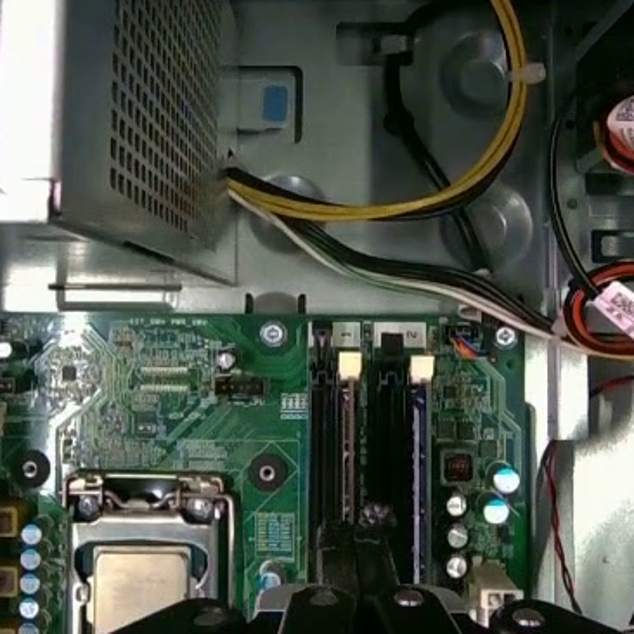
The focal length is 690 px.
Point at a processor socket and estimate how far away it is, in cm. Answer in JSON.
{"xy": [151, 534], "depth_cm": 21.0}
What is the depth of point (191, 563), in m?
0.210
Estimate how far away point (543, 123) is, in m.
0.229
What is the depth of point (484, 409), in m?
0.216
